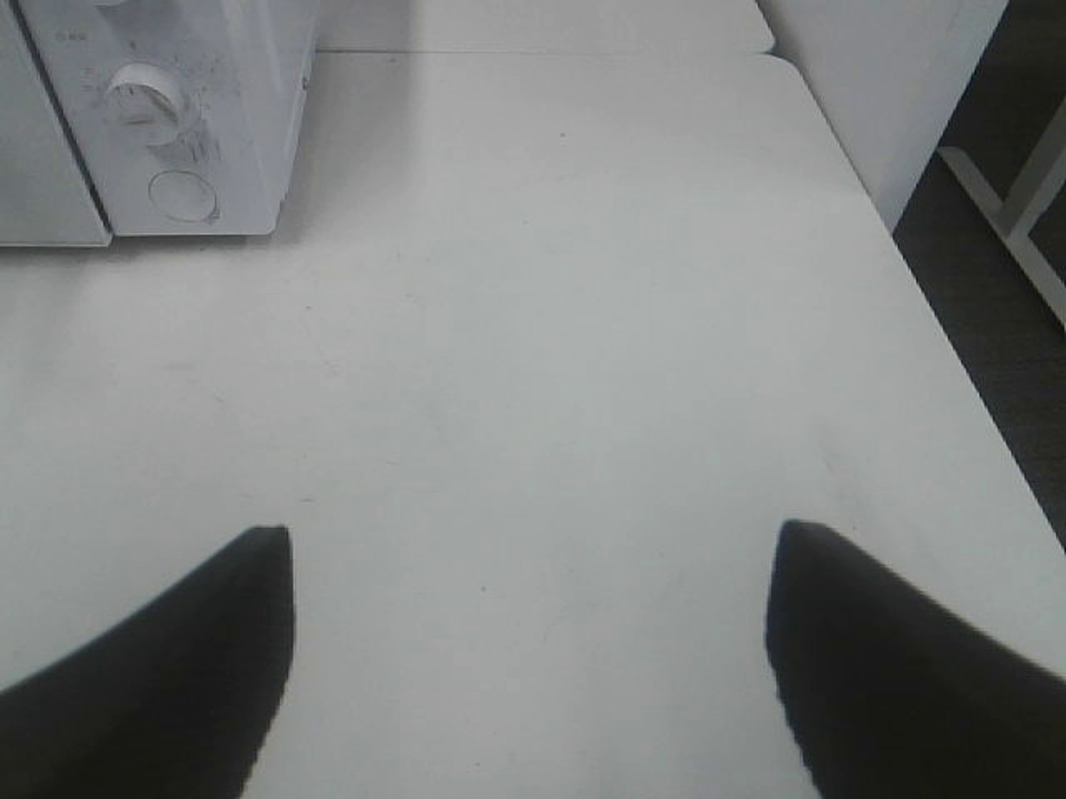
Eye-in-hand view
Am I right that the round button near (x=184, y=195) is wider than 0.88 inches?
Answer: yes
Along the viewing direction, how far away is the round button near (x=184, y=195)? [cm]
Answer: 47.5 centimeters
